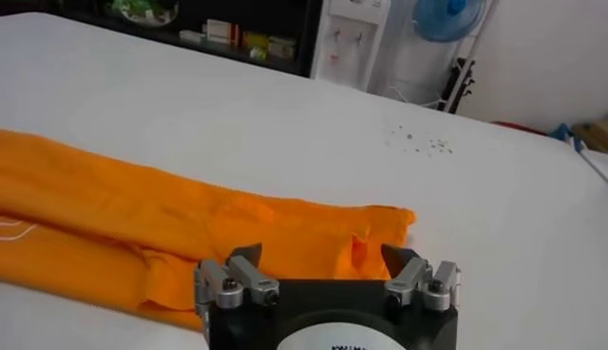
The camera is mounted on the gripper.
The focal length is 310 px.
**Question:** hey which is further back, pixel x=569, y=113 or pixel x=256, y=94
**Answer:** Pixel x=569, y=113.

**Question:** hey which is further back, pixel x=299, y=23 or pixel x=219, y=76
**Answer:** Pixel x=299, y=23.

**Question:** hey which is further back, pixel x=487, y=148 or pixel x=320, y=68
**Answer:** Pixel x=320, y=68.

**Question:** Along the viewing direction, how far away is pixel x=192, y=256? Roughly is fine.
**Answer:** 28 cm.

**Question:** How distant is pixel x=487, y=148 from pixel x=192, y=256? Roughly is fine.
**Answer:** 52 cm.

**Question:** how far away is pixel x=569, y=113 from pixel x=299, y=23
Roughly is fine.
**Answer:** 169 cm.

